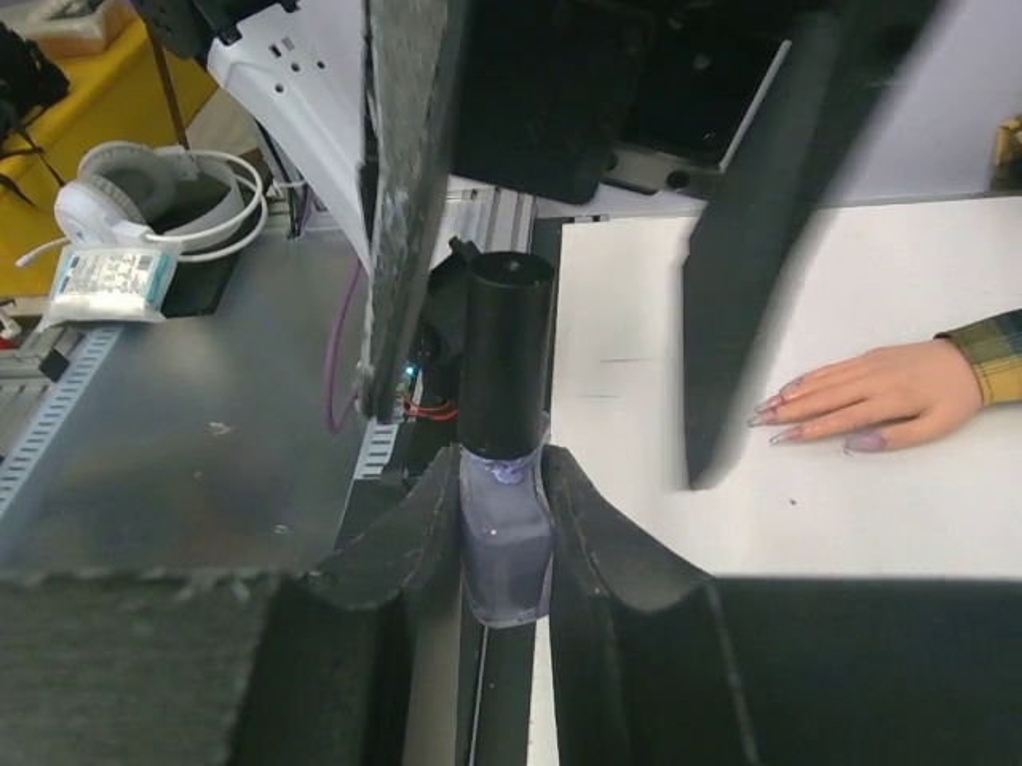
the small purple bottle width across	0.015 metres
distant one of the small purple bottle, the metal bench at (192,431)	the metal bench
distance the small purple bottle at (508,551) to the metal bench	0.575 metres
real length of the small purple bottle	0.070 metres
depth reading for the black cap	0.100 metres
